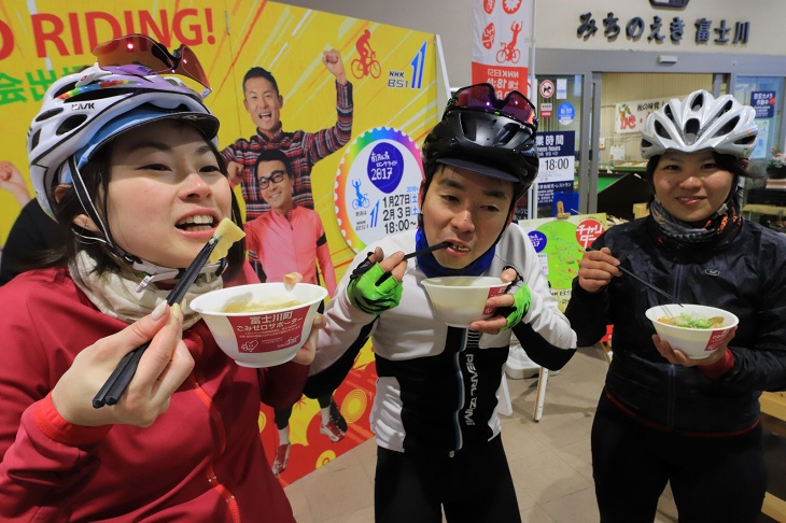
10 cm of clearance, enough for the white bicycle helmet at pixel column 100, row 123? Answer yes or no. No
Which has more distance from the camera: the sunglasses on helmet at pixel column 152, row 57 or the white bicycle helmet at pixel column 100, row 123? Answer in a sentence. It would be the sunglasses on helmet.
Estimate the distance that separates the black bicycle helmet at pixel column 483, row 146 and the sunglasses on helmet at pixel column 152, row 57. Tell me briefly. 51.8 cm or so.
